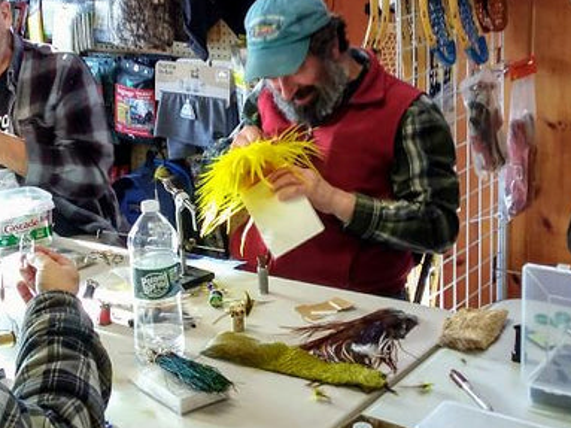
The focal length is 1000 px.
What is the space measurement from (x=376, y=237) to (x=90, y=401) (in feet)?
3.55

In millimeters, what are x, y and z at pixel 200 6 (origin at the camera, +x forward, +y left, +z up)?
(4196, 362, 885)

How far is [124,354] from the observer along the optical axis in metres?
2.05

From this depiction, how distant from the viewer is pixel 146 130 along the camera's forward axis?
463 cm

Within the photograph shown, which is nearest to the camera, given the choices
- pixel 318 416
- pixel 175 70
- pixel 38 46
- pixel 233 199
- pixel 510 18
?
pixel 318 416

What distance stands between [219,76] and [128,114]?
0.56 meters

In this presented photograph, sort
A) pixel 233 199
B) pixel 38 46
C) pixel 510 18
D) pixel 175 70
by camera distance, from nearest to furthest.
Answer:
pixel 233 199
pixel 38 46
pixel 510 18
pixel 175 70

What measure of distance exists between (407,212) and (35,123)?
120 cm

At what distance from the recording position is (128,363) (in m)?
2.01

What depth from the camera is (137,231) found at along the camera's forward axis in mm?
2187

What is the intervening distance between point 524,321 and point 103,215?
1.56 meters

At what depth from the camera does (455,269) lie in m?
3.87

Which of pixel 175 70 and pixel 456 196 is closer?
pixel 456 196

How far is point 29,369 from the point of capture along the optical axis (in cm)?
157

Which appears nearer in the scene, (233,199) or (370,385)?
(370,385)

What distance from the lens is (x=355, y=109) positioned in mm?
2558

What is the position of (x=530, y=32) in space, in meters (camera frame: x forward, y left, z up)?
(3.75, -0.93, 0.70)

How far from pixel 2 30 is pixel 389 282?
138cm

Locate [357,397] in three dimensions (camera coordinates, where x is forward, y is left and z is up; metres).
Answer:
(1.82, -0.13, -0.33)

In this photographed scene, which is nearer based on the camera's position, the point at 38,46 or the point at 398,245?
the point at 398,245

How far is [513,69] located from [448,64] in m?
0.39

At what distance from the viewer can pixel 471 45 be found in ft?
11.3

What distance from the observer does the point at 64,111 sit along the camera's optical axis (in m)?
2.96
